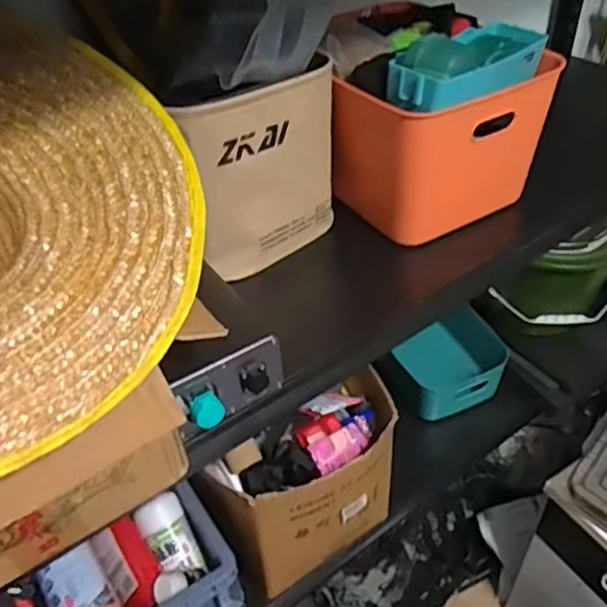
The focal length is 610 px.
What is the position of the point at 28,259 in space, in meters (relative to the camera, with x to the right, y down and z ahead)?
(-0.231, -0.037, 0.513)

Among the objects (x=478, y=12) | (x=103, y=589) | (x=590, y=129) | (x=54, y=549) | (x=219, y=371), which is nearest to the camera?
(x=54, y=549)

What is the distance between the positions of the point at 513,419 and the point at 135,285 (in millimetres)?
954

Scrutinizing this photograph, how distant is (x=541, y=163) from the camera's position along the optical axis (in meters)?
1.436

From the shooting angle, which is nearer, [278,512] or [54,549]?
[54,549]

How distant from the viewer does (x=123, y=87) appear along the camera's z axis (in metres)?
0.593

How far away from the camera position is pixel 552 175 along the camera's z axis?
4.699 ft

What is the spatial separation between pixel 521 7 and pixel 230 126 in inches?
34.93

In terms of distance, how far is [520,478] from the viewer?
1.486 m

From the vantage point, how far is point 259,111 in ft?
2.273

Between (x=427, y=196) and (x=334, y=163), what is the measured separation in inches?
5.17

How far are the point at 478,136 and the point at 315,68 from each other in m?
0.213

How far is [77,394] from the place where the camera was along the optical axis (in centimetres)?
42.4

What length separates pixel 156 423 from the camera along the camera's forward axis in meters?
0.470

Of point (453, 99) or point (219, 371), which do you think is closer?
point (219, 371)

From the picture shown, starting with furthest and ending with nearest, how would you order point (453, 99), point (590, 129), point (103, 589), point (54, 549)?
point (590, 129)
point (103, 589)
point (453, 99)
point (54, 549)

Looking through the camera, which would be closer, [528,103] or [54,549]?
[54,549]

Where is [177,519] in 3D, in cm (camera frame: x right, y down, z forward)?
(-17.9, 30.5, 86.2)

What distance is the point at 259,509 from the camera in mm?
803

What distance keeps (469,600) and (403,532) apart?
335 mm

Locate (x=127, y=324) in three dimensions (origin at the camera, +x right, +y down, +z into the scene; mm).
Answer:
(-134, 16, 465)

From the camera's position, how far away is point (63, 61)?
591 millimetres

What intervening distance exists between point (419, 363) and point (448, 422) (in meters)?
0.169
